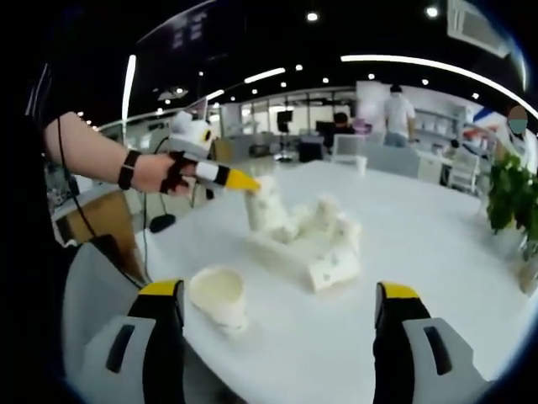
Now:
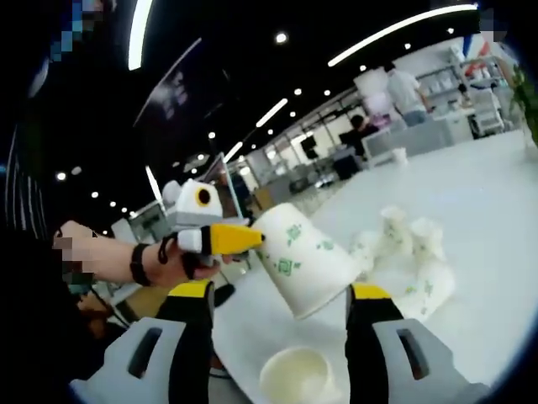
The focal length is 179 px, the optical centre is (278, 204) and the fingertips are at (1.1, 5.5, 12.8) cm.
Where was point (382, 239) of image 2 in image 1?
[312, 216]
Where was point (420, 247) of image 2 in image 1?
[340, 231]
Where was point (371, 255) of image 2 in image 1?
[298, 223]
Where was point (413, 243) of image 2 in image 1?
[335, 227]
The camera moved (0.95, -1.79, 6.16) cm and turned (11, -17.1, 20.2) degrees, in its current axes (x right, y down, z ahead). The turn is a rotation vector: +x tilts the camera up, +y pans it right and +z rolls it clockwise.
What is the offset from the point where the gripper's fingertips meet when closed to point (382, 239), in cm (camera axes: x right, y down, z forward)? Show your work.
Match in image 1: (312, 216)
Lens distortion: too large to triangulate
Depth by eye ~ 29.2 cm
Right of the camera ~ 19.6 cm
Down from the camera ~ 6.5 cm
From the fingertips = (right, down, depth) - fingertips = (19.6, 6.5, 29.2) - (1.1, 5.5, 12.8) = (18.5, 1.0, 16.4) cm
Would the fingertips close on that exact spot? no
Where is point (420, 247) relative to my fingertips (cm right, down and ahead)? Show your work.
Match in image 1: (340, 231)
Lens distortion: too large to triangulate
Depth by eye ~ 20.5 cm
Right of the camera ~ 21.8 cm
Down from the camera ~ 6.5 cm
From the fingertips = (right, down, depth) - fingertips = (21.8, 6.5, 20.5) - (1.1, 5.5, 12.8) = (20.7, 1.0, 7.7) cm
Would the fingertips close on that exact spot? no
